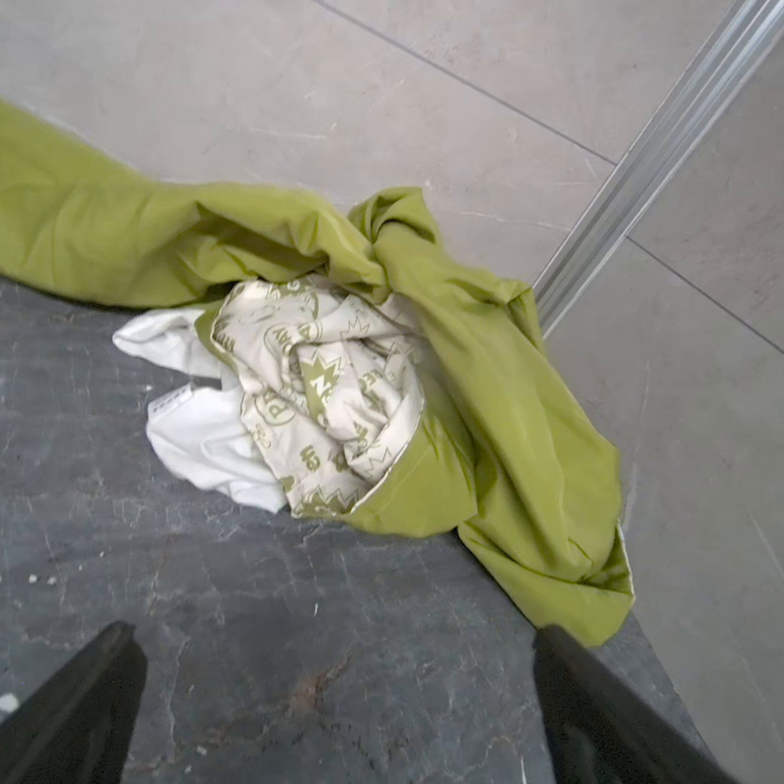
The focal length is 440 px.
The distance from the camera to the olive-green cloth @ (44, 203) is 290mm.
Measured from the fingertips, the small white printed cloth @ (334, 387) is 167mm away.
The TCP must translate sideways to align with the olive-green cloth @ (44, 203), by 190mm left.
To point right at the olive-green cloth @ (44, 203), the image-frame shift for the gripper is up.
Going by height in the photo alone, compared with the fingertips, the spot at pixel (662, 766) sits lower.
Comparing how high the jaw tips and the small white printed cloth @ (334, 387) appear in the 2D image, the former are lower.
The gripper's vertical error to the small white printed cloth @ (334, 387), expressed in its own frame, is 25mm down.
